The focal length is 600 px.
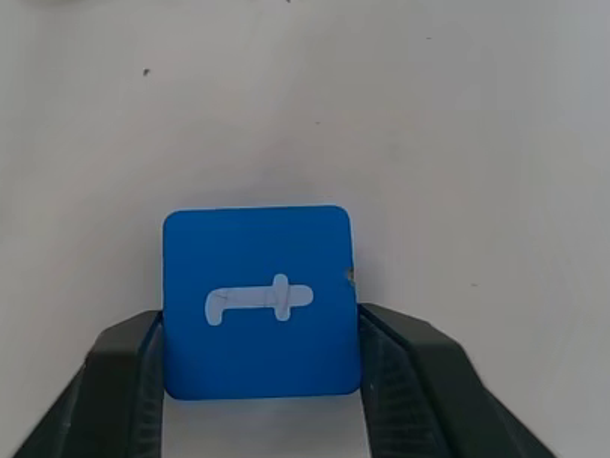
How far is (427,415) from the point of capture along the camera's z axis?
0.069 meters

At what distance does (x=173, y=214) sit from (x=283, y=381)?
0.110ft

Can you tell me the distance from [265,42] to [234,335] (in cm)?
7.7

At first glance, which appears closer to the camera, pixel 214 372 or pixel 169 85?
pixel 214 372

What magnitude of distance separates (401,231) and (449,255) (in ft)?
0.036

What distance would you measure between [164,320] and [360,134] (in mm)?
66

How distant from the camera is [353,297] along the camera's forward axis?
97mm

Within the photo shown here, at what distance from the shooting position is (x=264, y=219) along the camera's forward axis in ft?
0.333

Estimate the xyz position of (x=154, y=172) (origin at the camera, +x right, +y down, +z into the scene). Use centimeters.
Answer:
(-3.3, -1.3, 13.0)

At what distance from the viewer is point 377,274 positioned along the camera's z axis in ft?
0.415

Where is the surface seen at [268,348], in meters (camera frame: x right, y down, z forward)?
(-0.006, 0.019, 0.093)

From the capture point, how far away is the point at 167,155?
132 mm

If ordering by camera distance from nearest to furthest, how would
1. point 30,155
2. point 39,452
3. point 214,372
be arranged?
point 39,452
point 214,372
point 30,155

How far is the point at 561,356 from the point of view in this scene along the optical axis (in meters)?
0.124

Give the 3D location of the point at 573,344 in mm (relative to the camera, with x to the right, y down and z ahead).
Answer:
(54, 24, 125)

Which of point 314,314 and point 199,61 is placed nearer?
point 314,314

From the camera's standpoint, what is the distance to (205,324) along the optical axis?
3.68 inches

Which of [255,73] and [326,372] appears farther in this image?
[255,73]

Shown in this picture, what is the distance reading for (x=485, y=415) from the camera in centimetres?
6.7

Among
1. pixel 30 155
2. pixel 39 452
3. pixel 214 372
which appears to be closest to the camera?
pixel 39 452

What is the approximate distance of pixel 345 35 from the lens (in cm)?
14.3

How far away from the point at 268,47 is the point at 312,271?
0.066 metres
